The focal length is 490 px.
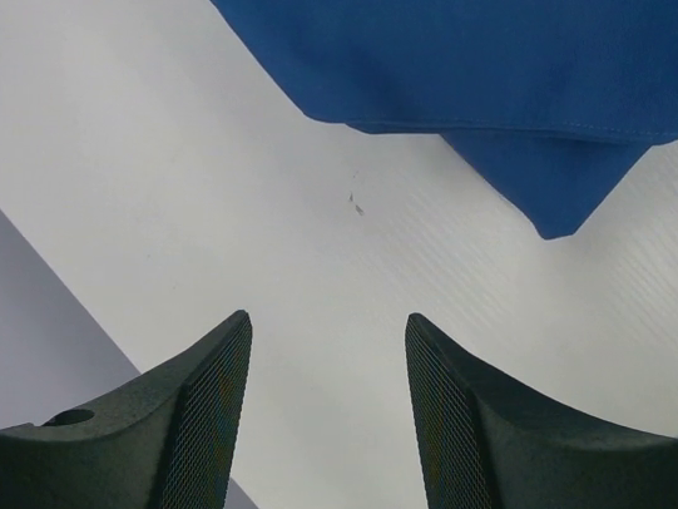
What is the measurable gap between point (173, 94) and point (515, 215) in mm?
226

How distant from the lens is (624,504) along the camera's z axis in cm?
4.5

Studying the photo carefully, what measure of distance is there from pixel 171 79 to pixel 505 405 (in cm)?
30.5

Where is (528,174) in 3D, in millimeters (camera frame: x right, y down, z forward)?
(78, -33, 201)

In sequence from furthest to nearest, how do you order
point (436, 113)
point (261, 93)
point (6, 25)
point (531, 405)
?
point (6, 25) → point (261, 93) → point (436, 113) → point (531, 405)

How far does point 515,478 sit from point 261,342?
1.057 feet

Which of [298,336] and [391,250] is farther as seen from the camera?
[298,336]

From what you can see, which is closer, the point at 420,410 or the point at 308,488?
the point at 420,410

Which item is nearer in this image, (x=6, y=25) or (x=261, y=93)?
(x=261, y=93)

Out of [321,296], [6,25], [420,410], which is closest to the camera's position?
[420,410]

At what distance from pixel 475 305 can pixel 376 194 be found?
0.086m

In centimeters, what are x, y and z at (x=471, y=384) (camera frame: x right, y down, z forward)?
(2.4, 2.4, 8.9)

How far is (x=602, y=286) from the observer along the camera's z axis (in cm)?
25.2

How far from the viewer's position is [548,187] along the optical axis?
201mm

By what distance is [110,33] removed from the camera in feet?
1.049

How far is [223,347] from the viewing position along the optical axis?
0.109 metres

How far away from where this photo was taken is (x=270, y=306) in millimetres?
353

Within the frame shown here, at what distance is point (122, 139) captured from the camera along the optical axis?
0.352 metres

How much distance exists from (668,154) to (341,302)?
0.197 meters

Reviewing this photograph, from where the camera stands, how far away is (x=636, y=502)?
43 mm

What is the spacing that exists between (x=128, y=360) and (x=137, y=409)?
431mm

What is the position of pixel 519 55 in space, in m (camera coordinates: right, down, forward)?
(0.062, -0.069, 0.168)

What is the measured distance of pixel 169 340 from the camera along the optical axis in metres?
0.416
